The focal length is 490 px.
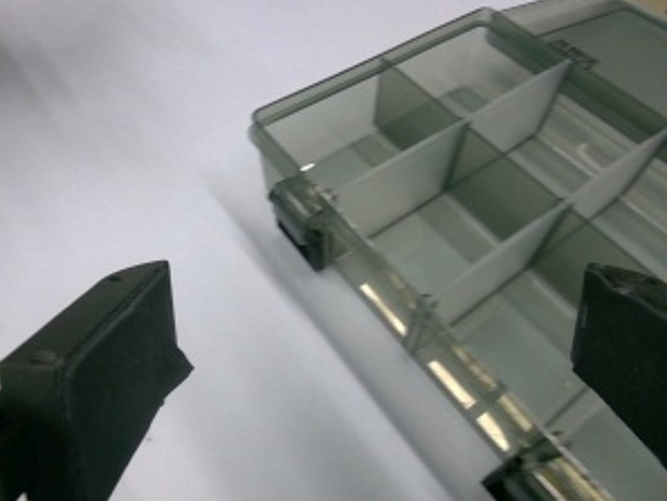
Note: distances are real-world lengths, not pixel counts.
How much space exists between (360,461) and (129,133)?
0.595 ft

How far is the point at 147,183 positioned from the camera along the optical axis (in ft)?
0.714

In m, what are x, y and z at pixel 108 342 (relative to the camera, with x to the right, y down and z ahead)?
(-0.033, 0.014, 0.071)

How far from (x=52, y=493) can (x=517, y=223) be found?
16.8 centimetres

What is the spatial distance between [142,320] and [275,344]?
0.099 meters

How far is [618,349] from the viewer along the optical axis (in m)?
0.084

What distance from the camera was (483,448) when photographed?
158mm

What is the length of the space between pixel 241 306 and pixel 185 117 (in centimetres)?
11.0

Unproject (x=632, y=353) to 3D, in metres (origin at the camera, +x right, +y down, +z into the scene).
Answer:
(0.050, 0.017, 0.080)

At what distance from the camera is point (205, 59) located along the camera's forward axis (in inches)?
10.52

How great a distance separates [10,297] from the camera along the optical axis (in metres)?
0.185

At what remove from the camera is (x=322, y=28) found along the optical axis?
11.23 inches

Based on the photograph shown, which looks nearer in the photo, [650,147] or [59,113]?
[650,147]

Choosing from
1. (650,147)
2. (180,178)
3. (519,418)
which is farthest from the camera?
(180,178)

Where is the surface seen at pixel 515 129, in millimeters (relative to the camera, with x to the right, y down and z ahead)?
(81, -54, 217)

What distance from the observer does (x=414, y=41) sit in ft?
0.693

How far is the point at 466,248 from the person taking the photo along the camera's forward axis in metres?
0.201

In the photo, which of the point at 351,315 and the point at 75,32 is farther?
the point at 75,32

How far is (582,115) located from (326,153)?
0.374ft

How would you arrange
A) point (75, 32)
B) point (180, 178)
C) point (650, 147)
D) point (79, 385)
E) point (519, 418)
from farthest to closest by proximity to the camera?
point (75, 32)
point (180, 178)
point (650, 147)
point (519, 418)
point (79, 385)

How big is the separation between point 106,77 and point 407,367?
21.4 cm

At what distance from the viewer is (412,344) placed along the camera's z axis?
0.166 m
